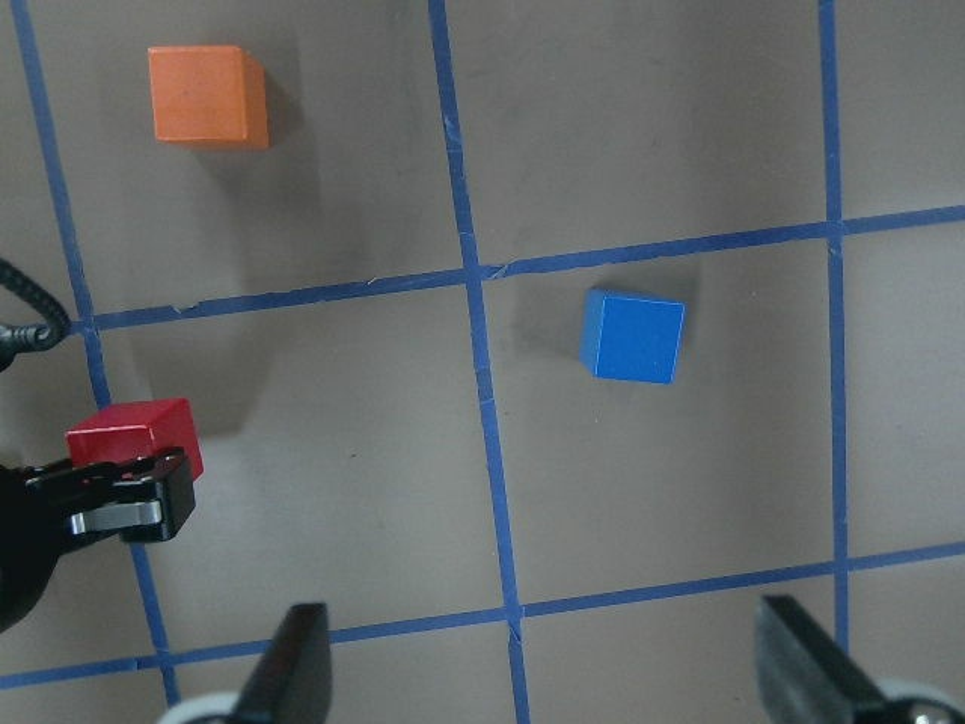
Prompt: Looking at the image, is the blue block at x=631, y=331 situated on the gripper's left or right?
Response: My answer: right.

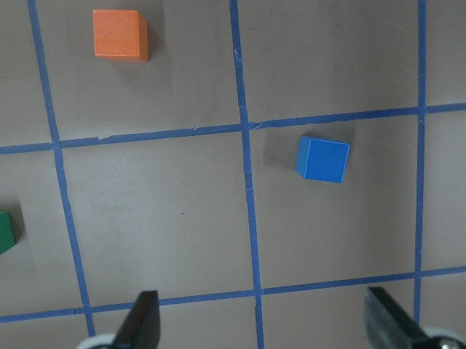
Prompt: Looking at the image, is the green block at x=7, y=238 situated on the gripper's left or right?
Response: My answer: left.

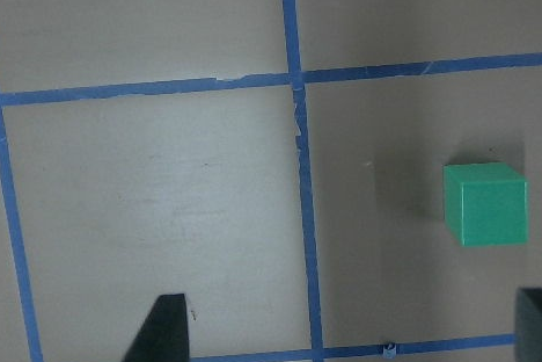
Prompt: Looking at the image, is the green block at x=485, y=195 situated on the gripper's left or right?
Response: My answer: right.

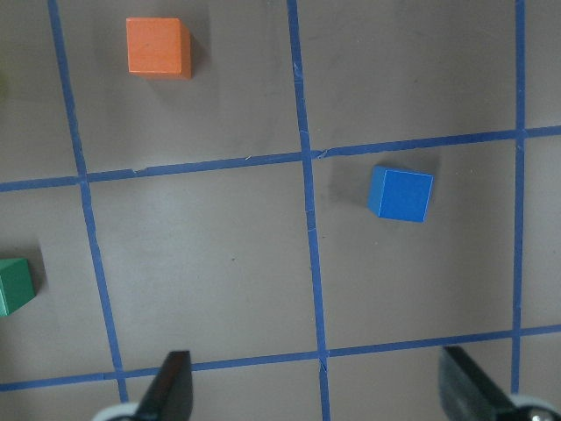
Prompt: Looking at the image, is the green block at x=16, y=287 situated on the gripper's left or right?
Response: My answer: left.

